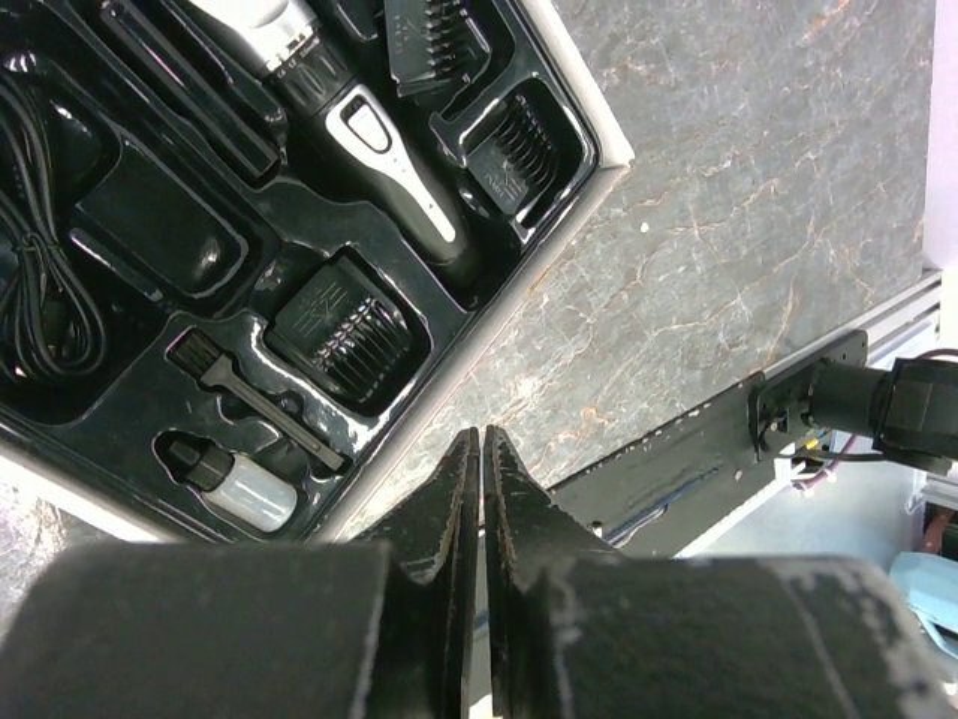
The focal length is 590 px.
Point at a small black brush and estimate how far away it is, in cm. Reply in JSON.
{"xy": [198, 355], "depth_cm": 21.1}
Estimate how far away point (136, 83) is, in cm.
18.7
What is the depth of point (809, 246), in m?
0.53
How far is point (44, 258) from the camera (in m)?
0.19
